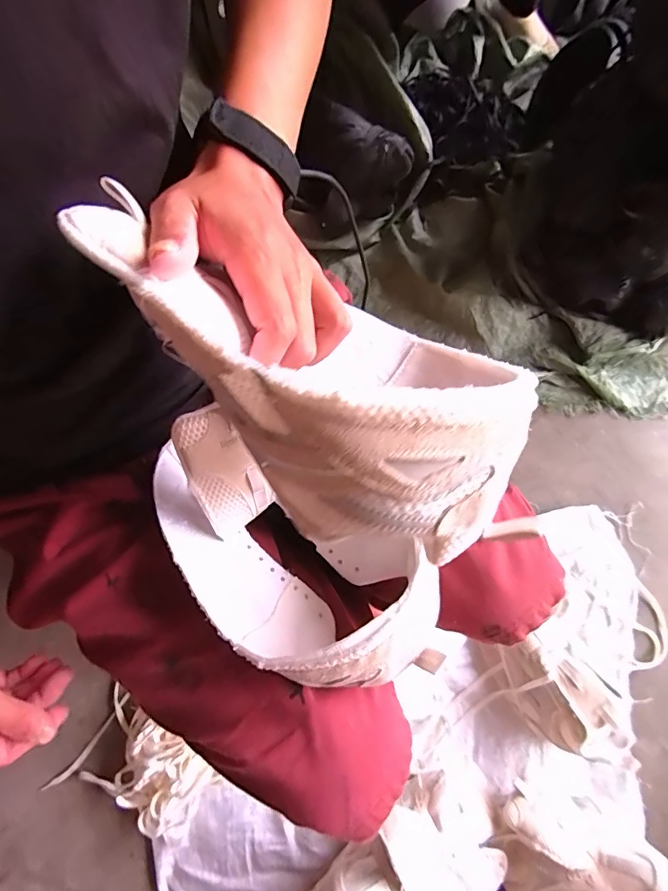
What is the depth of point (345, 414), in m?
0.147
